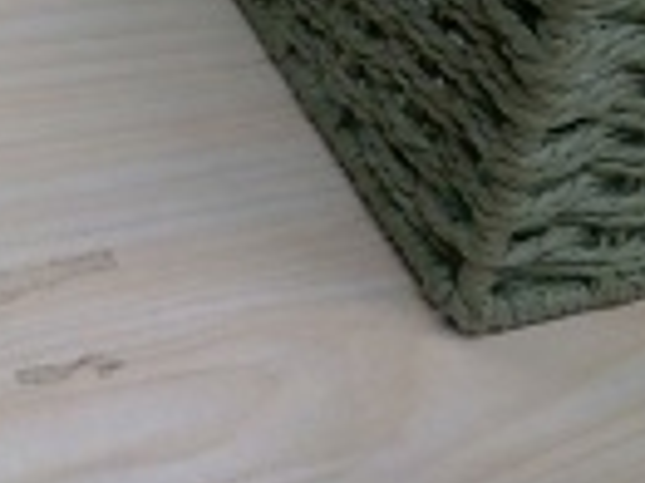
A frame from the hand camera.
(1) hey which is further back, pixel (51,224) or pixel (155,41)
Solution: Pixel (155,41)
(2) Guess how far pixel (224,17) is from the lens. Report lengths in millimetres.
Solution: 290 millimetres
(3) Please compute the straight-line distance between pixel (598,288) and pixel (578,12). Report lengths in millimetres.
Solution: 68 millimetres
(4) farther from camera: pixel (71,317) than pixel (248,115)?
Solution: No
